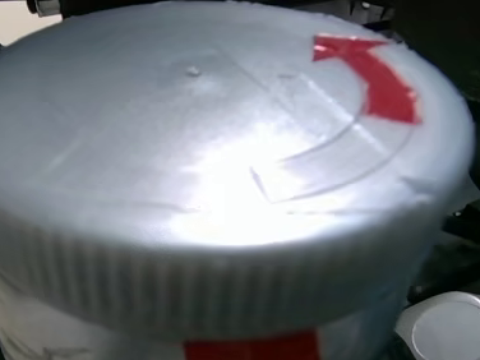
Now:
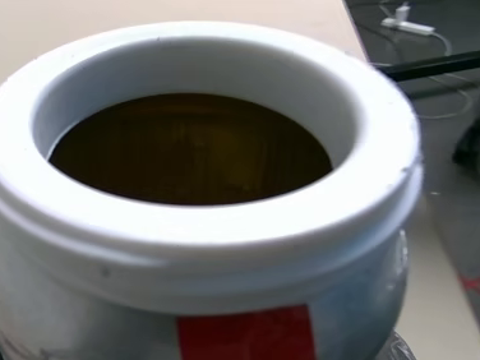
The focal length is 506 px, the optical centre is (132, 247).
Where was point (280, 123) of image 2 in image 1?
moved
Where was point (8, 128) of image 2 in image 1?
moved
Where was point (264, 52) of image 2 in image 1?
moved
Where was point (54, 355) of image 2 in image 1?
on the gripper
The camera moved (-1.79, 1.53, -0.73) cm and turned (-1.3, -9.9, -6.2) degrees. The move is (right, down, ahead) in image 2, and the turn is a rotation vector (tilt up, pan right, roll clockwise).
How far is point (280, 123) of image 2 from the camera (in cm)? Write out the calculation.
In image 1: it moved, so can't triangulate
Estimated depth: about 8.0 cm
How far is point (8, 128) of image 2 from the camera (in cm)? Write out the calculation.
In image 1: it moved, so can't triangulate
Estimated depth: about 6.3 cm
